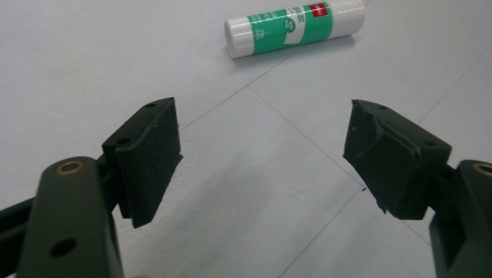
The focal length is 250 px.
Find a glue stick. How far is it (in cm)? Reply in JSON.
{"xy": [260, 33], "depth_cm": 16.3}
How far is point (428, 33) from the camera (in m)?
0.19
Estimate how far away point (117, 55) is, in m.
0.18
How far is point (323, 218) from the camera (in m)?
0.13
